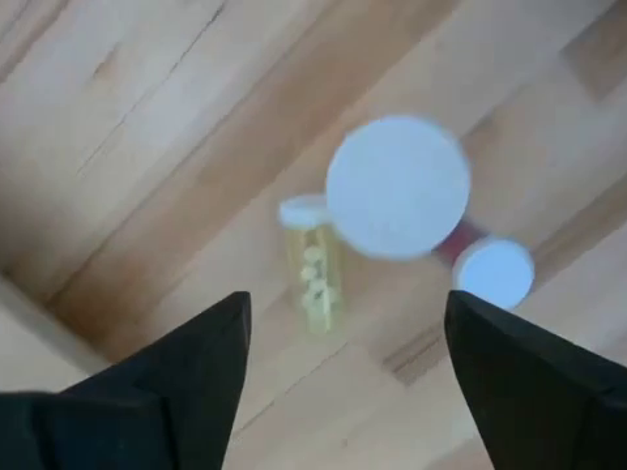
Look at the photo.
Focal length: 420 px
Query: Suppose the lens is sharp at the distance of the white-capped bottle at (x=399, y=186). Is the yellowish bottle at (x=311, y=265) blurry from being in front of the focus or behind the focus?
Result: behind the focus
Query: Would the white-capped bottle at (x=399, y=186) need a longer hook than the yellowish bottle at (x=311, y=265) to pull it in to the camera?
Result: no
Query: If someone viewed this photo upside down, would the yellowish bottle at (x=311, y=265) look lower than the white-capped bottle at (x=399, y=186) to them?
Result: no
